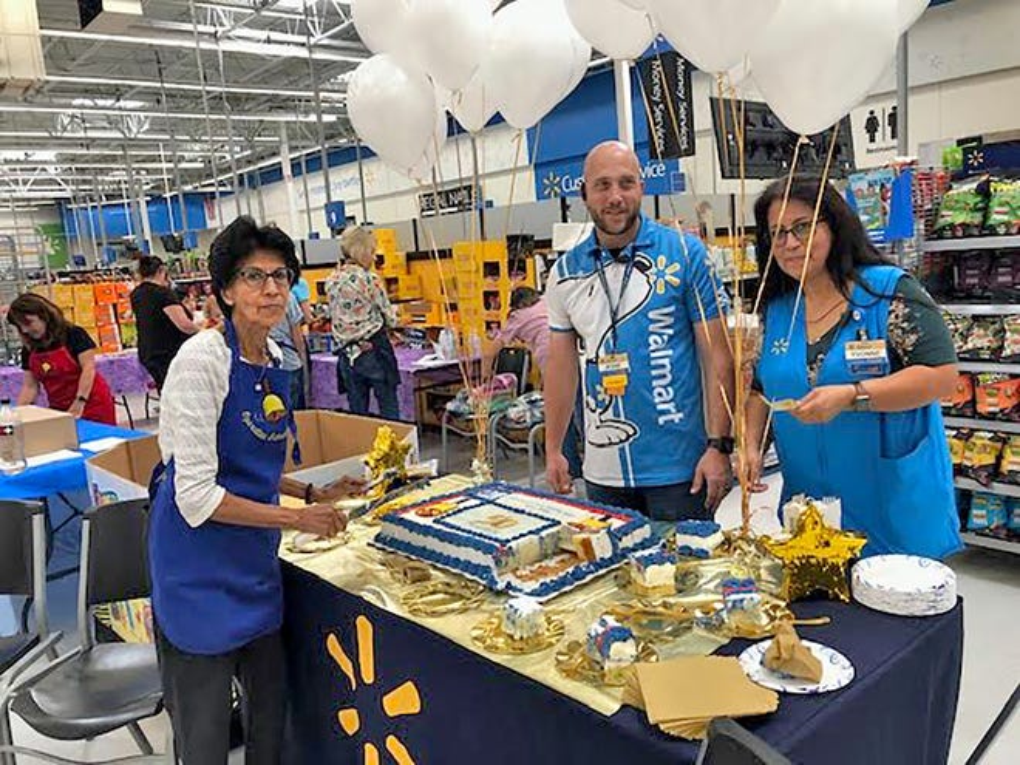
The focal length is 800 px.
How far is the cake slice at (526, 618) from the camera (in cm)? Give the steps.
Endpoints: (502, 617), (545, 617)
Actual size ≈ 7.2 cm
Apparent size = 545 − 502 = 43 px
Distance = focal length × actual size / apparent size = 800 × 7.2 / 43 = 134.0 cm
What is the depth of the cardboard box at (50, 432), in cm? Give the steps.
Endpoints: (20, 430), (77, 430)
Actual size ≈ 25.4 cm
Apparent size = 77 − 20 = 57 px
Distance = focal length × actual size / apparent size = 800 × 25.4 / 57 = 356.5 cm
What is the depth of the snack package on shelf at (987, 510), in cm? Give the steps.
Endpoints: (968, 512), (1007, 512)
Actual size ≈ 17.1 cm
Apparent size = 1007 − 968 = 39 px
Distance = focal length × actual size / apparent size = 800 × 17.1 / 39 = 350.8 cm
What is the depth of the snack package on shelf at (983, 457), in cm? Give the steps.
Endpoints: (982, 431), (982, 484)
Actual size ≈ 22.5 cm
Apparent size = 484 − 431 = 53 px
Distance = focal length × actual size / apparent size = 800 × 22.5 / 53 = 339.6 cm
